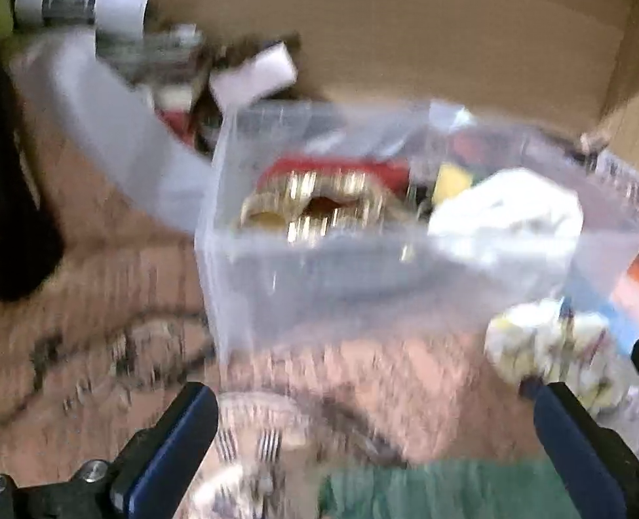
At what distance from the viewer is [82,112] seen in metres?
0.23

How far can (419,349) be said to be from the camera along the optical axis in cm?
20.9

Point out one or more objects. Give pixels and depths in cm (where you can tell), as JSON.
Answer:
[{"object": "clear plastic bin", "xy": [271, 272]}, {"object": "white box", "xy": [253, 74], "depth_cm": 31.9}, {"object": "crumpled pale floral cloth", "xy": [559, 350], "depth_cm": 18.7}, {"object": "white cloth", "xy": [514, 218], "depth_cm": 21.6}]

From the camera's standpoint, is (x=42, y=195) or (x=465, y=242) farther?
(x=42, y=195)

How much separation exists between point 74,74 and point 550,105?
1.730ft

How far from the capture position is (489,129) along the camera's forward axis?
0.30 metres

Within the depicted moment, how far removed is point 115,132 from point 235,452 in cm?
22.8

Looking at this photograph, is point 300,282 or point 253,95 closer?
point 300,282

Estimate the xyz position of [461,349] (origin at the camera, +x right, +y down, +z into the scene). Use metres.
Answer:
(0.077, 0.050, 0.208)

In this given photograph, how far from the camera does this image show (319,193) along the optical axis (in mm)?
163

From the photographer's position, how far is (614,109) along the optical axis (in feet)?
1.37

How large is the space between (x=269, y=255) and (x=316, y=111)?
0.526ft

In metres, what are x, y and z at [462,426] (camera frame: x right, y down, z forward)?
(0.065, 0.078, 0.169)

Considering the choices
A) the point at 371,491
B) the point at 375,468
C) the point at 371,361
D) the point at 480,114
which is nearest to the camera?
the point at 371,491

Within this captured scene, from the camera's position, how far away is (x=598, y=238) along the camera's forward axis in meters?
0.18

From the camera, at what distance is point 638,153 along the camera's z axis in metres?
0.39

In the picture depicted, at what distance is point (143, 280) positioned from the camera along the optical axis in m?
0.24

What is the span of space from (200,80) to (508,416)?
0.32 m
